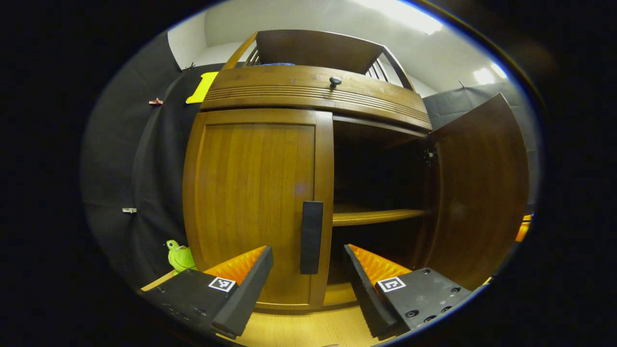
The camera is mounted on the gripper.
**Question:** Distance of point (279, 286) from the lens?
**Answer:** 22.9 cm

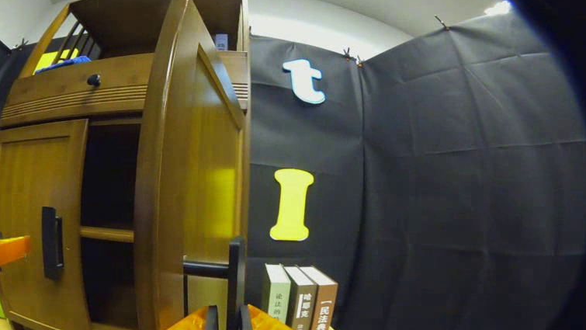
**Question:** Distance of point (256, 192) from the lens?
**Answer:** 97.2 cm

